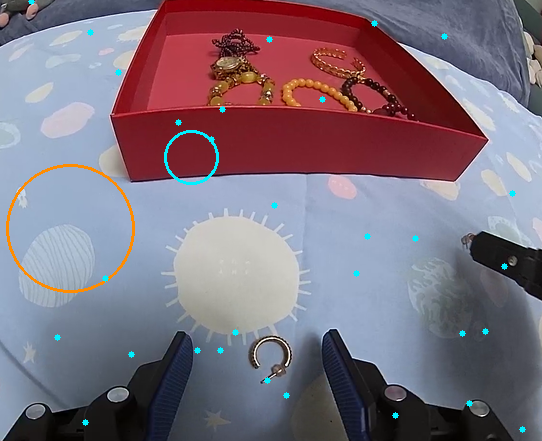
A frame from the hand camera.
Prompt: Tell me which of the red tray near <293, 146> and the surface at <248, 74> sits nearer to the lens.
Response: The red tray near <293, 146>.

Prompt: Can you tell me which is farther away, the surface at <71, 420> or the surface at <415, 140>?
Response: The surface at <415, 140>.

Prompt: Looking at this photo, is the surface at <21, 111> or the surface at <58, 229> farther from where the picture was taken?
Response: The surface at <21, 111>.

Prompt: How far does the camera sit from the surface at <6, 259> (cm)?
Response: Around 11.8 cm.

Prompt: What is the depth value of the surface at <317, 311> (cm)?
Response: Around 13.5 cm.

